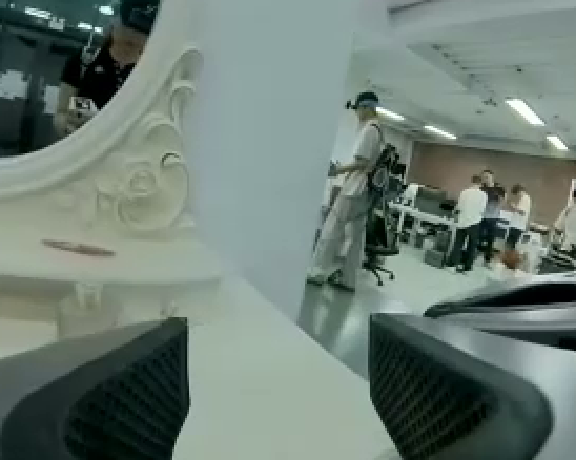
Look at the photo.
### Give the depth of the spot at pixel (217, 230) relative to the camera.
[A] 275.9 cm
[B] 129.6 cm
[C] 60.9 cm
C

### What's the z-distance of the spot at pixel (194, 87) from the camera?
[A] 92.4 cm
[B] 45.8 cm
B

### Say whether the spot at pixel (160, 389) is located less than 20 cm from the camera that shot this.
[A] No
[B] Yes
B

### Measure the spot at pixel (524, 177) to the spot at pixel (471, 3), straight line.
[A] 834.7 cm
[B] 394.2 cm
B

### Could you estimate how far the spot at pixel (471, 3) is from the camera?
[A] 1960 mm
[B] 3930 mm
A

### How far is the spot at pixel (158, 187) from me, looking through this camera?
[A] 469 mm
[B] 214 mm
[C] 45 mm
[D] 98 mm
A

